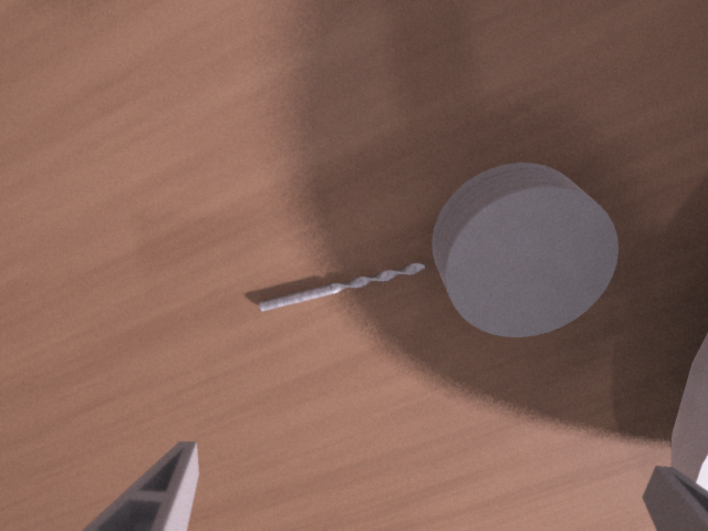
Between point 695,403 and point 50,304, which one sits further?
point 50,304

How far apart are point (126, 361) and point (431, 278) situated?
0.319 ft

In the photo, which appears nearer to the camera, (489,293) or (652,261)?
(489,293)

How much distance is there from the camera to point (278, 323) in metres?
0.174

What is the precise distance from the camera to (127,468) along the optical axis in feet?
0.649

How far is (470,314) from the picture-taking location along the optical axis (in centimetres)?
15.5

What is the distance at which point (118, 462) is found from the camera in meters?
0.196

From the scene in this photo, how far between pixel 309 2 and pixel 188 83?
3.4 cm

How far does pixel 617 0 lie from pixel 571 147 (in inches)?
1.38

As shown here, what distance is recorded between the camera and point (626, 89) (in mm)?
148

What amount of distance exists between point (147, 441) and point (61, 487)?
4.0 cm

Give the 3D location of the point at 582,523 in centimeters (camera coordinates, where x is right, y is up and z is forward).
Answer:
(8.7, -9.9, 22.7)

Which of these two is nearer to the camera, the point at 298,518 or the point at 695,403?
the point at 695,403

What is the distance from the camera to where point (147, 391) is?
0.598 ft

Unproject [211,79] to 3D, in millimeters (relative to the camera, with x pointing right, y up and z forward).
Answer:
(-35, 45, 138)

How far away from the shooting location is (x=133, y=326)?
170 mm

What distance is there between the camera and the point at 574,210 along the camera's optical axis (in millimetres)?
143

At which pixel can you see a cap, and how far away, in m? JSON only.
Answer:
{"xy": [523, 250], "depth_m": 0.147}
